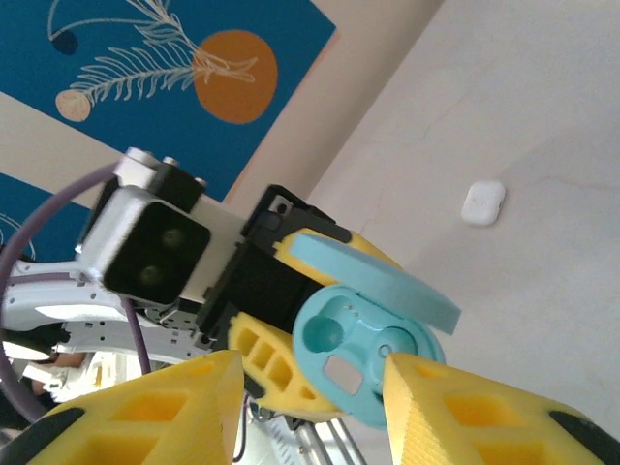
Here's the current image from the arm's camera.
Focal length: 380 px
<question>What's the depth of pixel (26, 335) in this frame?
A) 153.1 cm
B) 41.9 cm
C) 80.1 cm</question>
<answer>B</answer>
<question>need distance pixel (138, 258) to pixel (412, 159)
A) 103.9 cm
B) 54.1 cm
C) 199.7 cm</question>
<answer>B</answer>
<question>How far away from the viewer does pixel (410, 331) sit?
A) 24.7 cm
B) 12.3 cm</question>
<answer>B</answer>
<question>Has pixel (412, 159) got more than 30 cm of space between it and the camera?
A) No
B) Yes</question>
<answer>B</answer>
